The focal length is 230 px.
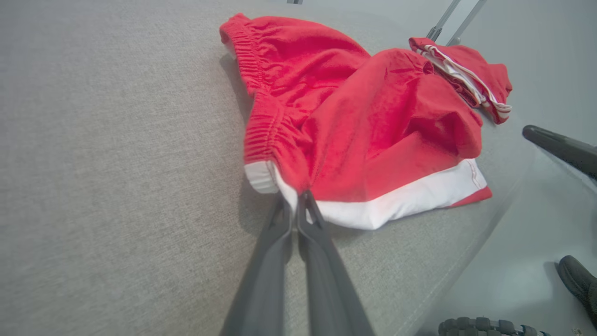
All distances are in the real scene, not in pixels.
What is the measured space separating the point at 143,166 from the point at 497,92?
1.596 ft

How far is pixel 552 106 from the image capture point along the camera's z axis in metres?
0.942

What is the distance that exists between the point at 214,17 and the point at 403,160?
269mm

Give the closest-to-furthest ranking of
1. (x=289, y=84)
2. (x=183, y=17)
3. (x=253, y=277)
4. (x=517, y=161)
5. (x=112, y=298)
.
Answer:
1. (x=253, y=277)
2. (x=112, y=298)
3. (x=289, y=84)
4. (x=183, y=17)
5. (x=517, y=161)

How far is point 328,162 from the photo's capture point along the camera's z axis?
5.32 inches

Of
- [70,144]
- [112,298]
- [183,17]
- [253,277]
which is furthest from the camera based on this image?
[183,17]

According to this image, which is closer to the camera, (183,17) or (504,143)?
(183,17)

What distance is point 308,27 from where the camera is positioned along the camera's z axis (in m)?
0.199

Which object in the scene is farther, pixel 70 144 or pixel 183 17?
pixel 183 17

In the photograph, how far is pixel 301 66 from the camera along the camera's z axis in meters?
0.196

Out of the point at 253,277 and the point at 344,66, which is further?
the point at 344,66

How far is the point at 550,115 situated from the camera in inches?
37.69

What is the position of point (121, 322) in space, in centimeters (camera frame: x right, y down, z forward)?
(-8.1, 6.5, 10.0)

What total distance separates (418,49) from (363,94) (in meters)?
0.290

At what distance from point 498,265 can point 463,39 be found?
1.086 m

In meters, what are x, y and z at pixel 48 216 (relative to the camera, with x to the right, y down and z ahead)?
(-0.127, 0.019, 0.110)

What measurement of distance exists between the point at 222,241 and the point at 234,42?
0.148 metres

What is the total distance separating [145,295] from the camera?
108 mm

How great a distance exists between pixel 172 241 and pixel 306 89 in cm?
15.3

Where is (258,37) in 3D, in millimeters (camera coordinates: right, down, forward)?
(-32, -114, 182)

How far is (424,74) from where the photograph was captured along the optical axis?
0.235m

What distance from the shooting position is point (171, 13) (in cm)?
24.8

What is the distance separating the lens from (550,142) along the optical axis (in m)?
0.190
